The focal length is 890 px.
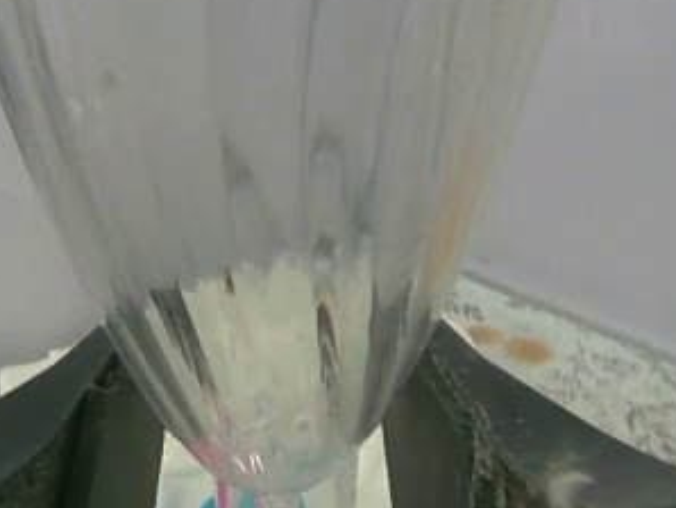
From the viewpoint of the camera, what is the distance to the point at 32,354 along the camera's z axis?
28.37 inches

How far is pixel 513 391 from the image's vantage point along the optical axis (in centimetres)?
10.1

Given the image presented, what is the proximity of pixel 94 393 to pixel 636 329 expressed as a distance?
73.2 centimetres

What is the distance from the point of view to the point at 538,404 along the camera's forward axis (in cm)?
9.8

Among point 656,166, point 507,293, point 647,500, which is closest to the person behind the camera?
point 647,500

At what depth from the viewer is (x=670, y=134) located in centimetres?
69.2

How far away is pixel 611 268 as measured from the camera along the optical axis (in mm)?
771

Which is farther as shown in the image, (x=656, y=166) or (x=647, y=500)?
(x=656, y=166)

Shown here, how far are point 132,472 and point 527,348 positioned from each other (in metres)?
0.656

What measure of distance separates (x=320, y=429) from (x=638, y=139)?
680 millimetres

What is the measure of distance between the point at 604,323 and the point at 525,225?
109 mm

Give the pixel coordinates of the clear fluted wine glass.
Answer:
[252, 48]

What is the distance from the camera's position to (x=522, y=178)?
80.3 cm

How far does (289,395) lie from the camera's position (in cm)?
8.3

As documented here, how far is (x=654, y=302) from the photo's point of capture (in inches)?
29.68

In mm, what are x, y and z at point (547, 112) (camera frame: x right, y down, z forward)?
(178, -121, 762)

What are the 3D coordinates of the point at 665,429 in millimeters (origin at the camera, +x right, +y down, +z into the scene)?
(228, 122, 645)
